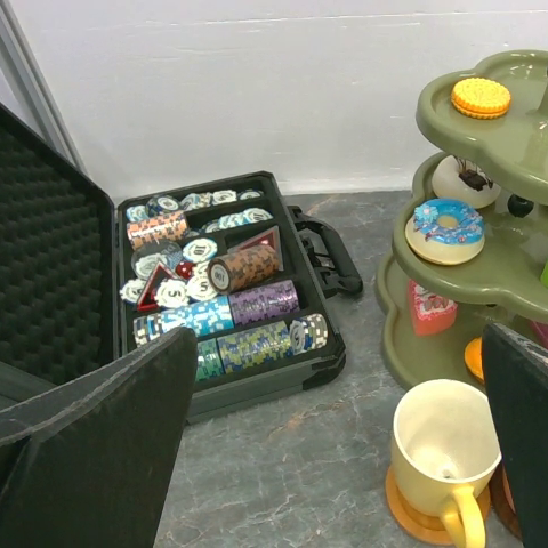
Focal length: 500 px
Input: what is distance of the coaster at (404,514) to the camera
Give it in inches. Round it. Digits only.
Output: 16
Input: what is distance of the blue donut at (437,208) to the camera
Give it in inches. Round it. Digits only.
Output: 17
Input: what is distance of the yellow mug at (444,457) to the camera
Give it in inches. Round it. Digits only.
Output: 17
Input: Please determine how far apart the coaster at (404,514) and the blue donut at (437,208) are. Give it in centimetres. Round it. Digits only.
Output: 26
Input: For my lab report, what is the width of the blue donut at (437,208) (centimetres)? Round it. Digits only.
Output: 6
